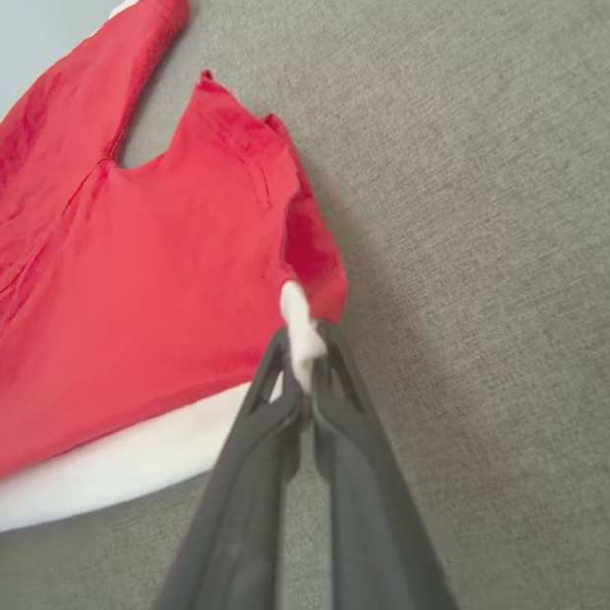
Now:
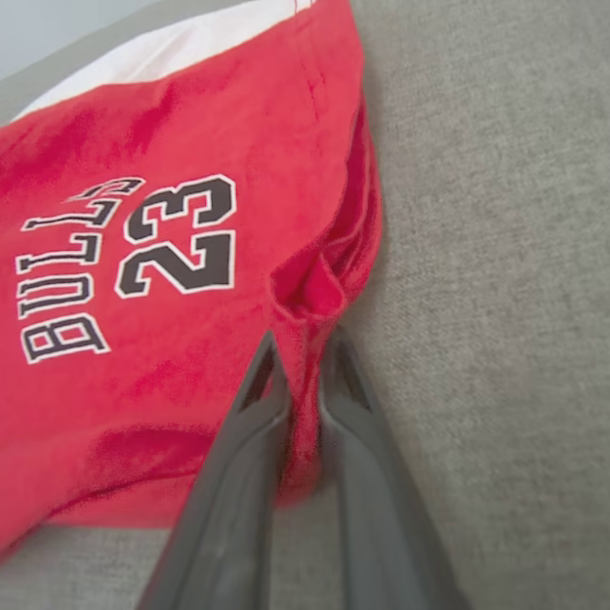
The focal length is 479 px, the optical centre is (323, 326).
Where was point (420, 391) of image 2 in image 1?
[332, 37]
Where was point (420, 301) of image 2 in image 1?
[324, 6]
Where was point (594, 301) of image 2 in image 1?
out of view
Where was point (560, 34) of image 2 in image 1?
out of view
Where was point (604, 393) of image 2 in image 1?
out of view
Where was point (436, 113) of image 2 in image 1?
out of view
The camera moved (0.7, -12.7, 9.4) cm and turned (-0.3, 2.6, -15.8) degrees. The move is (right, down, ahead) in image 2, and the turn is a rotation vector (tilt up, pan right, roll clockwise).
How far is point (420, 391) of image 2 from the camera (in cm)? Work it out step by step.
Same point in image 1: (332, 37)
Lens distortion: small
Corrected for the turn = (332, 37) rotated by (0.3, -2.6, 15.8) degrees = (389, 45)
Disparity in y = 45 - 391 = -346 px
Pixels from centre = 45 - 326 = -281 px
Depth = (focal length · move down - pixels from centre · move ahead) / disparity = (479 · (-12.7) - (-281) · 9.4) / (-346) = (-6083.3 - (-2641.4)) / (-346) = -3441.9 / (-346) = 9.9 cm
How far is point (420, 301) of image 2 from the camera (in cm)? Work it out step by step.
Same point in image 1: (324, 6)
Lens distortion: small
Corrected for the turn = (324, 6) rotated by (0.3, -2.6, 15.8) degrees = (390, 13)
Disparity in y = 13 - 301 = -288 px
Pixels from centre = 13 - 326 = -313 px
Depth = (focal length · move down - pixels from centre · move ahead) / disparity = (479 · (-12.7) - (-313) · 9.4) / (-288) = (-6083.3 - (-2942.2)) / (-288) = -3141.1 / (-288) = 10.9 cm
